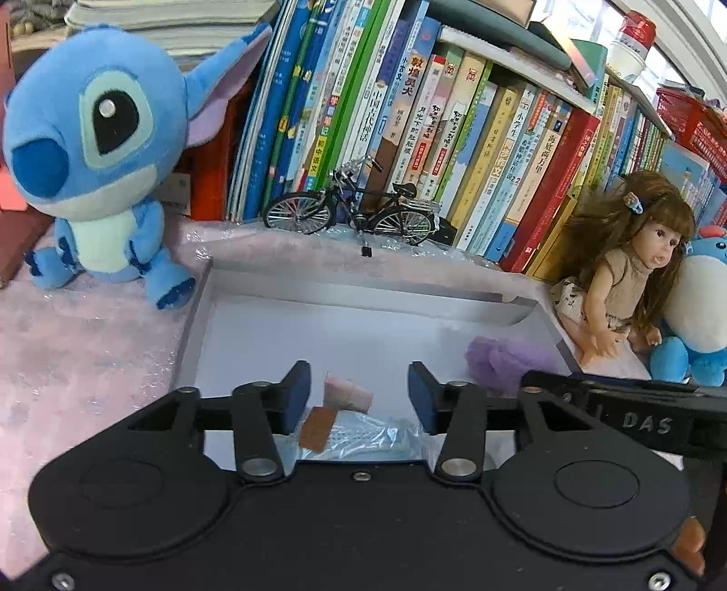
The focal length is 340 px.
Operator: Which one is less deep in the scene, the black miniature bicycle at (355, 209) or the blue plush alien toy at (96, 150)? Reply in plain English.
Robot: It's the blue plush alien toy.
Operator: Depth estimate for point (138, 269), please. (in cm) Reply in plain English.
Robot: About 20.0 cm.
Operator: Which lies at the greater depth: point (150, 152) or point (192, 119)? Reply in plain English.
Robot: Point (192, 119) is further away.
Operator: Is point (153, 131) less than 7.2 cm from the camera? True or false?
Robot: False
Operator: Need the farther of point (324, 75) and point (474, 187) from the camera. Reply in plain English.
Robot: Point (474, 187) lies farther out.
Operator: Tell me the distance from the viewpoint to point (600, 214). (in cm) Reply in plain English.
Robot: 31.8 cm or so.
Operator: Distance, point (150, 152) to the black miniature bicycle at (355, 209), in cm? Reply in plain English.
Robot: Roughly 21.9 cm.
Operator: how far is it point (138, 269) to point (474, 187)
(in cm) Reply in plain English.
Robot: roughly 35.7 cm
